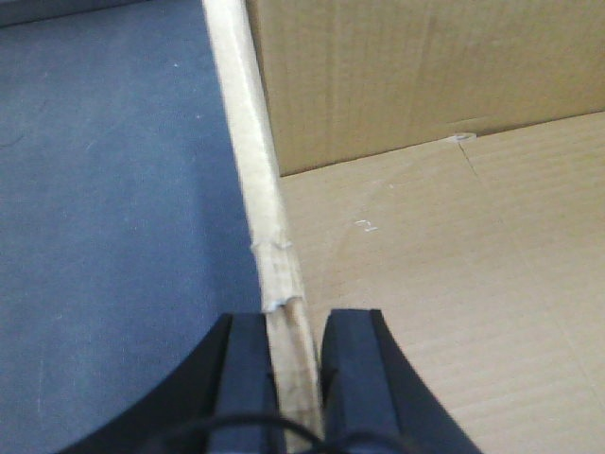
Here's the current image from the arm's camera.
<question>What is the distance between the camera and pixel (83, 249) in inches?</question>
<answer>The z-distance from the camera to pixel (83, 249) is 20.7 inches.</answer>
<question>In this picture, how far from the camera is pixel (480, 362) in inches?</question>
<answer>Pixel (480, 362) appears at a camera distance of 10.6 inches.</answer>
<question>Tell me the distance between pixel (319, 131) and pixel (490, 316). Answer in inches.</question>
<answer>A straight line from pixel (319, 131) to pixel (490, 316) would be 6.2 inches long.</answer>
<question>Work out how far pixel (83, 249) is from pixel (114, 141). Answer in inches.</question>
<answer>In the real scene, pixel (83, 249) and pixel (114, 141) are separated by 6.6 inches, point to point.</answer>
